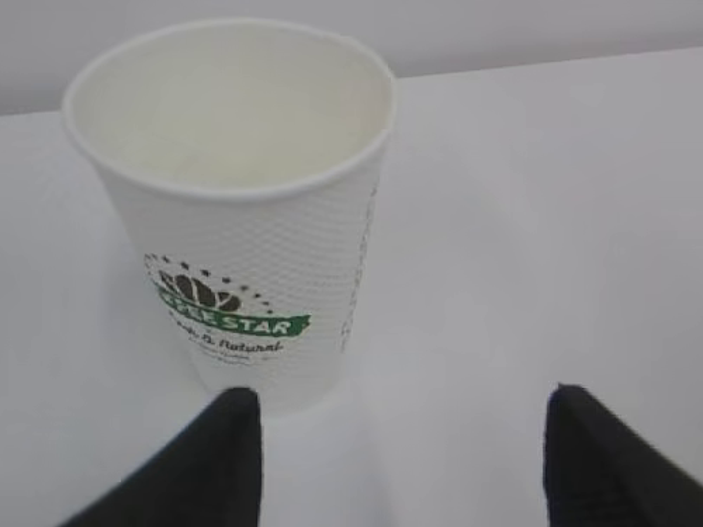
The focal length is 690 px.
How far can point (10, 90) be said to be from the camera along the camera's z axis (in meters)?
0.41

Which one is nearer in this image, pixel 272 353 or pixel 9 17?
pixel 272 353

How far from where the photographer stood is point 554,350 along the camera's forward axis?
0.908 ft

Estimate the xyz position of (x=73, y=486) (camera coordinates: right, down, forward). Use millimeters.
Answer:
(-92, 74, 239)

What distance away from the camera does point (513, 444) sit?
0.809 feet

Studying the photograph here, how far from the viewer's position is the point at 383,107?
20.1 cm

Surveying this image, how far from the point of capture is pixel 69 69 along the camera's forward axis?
1.331 ft

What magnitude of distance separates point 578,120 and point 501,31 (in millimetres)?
85

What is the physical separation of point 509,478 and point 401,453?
0.04m

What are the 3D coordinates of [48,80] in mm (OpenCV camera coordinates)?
(-172, -105, 408)

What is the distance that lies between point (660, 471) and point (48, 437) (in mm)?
224

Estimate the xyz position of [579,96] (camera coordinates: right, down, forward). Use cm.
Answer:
(13.8, -10.1, 41.3)

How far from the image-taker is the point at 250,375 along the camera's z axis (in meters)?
0.23

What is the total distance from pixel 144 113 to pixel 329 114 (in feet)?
0.19

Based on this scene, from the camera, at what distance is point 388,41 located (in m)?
0.43

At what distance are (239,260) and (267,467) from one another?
9.3cm

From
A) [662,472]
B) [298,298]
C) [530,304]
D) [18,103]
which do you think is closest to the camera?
[662,472]

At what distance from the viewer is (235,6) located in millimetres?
395

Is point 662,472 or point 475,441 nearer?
point 662,472

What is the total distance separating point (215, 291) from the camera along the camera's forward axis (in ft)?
0.65

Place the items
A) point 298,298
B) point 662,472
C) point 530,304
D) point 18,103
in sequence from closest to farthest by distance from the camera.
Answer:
point 662,472 → point 298,298 → point 530,304 → point 18,103

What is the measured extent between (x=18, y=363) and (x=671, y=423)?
247 millimetres

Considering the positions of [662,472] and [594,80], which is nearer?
[662,472]
